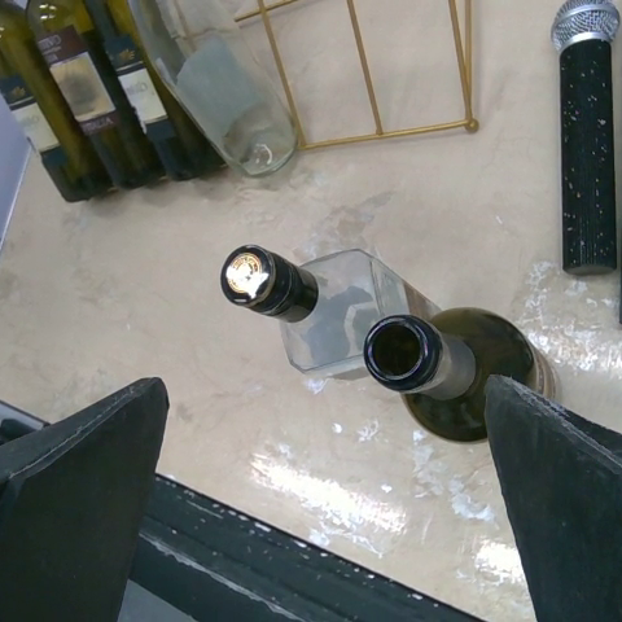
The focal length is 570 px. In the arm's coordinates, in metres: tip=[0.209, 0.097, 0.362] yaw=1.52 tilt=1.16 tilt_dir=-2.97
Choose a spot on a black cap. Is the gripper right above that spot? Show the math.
Black cap: at (284, 293)
Where the gripper would land: (520, 463)
Error right in the picture: about -0.061 m
Error up in the picture: about 0.070 m
Picture right, in the arm's axes = (cos(yaw), sin(yaw)) = (cos(1.52), sin(1.52)) = (0.051, 0.999)
Picture up, in the arm's axes = (-sin(yaw), cos(yaw)) = (-0.999, 0.051)
Move = error right * picture right + error up * picture up = -0.061 * (0.051, 0.999) + 0.070 * (-0.999, 0.051) = (-0.073, -0.057) m
Goal = tip + move = (0.209, 0.097) + (-0.073, -0.057) = (0.136, 0.040) m
Distance to move = sqrt((-0.073)^2 + (-0.057)^2) = 0.093 m
Lined up (within 0.02 m)? 0.093 >= 0.02, so no
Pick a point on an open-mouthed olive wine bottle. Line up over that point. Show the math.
Open-mouthed olive wine bottle: at (414, 357)
Where the gripper would land: (520, 463)
Error right in the picture: about 0.008 m (as if seen from straight overhead; perspective puts the point's pixel left of the landing spot)
Error up in the picture: about 0.028 m
Picture right, in the arm's axes = (cos(yaw), sin(yaw)) = (cos(1.52), sin(1.52)) = (0.051, 0.999)
Picture up, in the arm's axes = (-sin(yaw), cos(yaw)) = (-0.999, 0.051)
Move = error right * picture right + error up * picture up = 0.008 * (0.051, 0.999) + 0.028 * (-0.999, 0.051) = (-0.028, 0.009) m
Goal = tip + move = (0.209, 0.097) + (-0.028, 0.009) = (0.181, 0.106) m
Distance to move = sqrt((-0.028)^2 + 0.009^2) = 0.029 m
Already lined up (within 0.02 m)? 0.029 >= 0.02, so no
